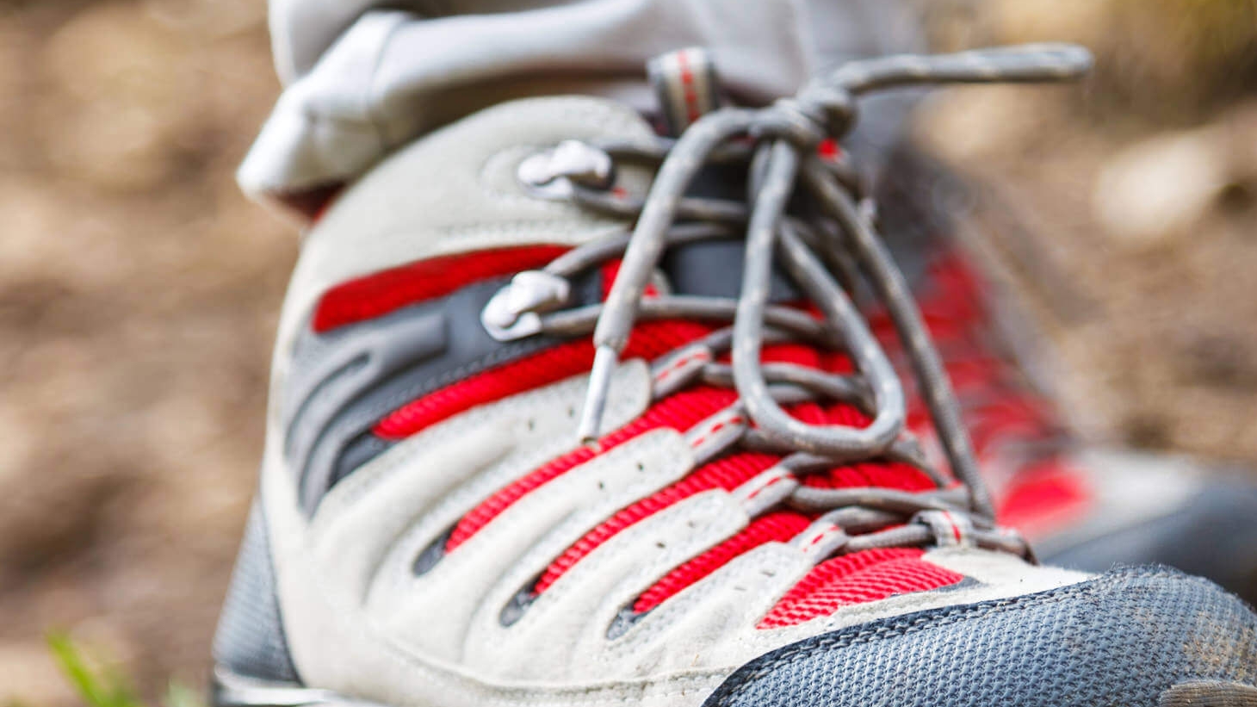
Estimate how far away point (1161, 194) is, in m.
2.27
